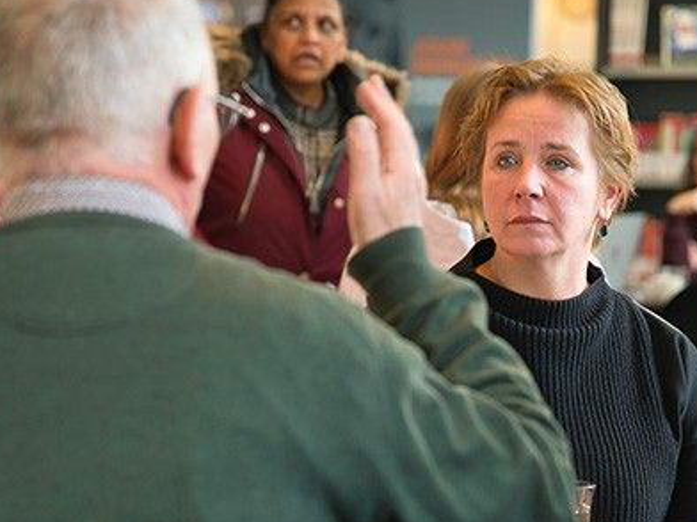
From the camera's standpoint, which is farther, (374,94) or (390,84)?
(390,84)

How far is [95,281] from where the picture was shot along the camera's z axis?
4.54 ft

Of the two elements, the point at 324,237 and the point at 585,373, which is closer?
the point at 585,373

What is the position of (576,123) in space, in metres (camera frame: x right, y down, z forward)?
(0.32, -0.19, 2.71)

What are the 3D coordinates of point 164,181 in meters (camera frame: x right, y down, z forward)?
(-0.14, -0.06, 1.44)

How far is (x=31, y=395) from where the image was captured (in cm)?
136

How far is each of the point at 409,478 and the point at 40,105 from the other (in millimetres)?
386

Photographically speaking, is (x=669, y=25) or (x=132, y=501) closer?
(x=132, y=501)

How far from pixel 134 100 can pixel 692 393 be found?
1.39 m

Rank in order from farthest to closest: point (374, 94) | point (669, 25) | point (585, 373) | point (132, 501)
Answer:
point (669, 25)
point (585, 373)
point (374, 94)
point (132, 501)

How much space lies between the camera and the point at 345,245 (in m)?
4.88

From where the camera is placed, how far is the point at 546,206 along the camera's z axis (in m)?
2.66

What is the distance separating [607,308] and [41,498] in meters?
1.44

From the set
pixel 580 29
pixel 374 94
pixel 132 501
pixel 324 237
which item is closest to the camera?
pixel 132 501

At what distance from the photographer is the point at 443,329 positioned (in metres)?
1.55

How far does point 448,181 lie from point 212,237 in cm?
149

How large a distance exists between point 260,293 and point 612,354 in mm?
1318

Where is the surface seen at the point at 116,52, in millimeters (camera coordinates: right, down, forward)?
(-169, -152, 1410)

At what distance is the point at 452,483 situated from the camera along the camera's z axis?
4.66 feet

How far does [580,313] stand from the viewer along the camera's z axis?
2650 mm

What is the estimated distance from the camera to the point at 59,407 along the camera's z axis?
1.36 meters

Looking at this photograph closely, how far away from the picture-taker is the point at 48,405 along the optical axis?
53.4 inches

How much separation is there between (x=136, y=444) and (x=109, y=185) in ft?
0.65
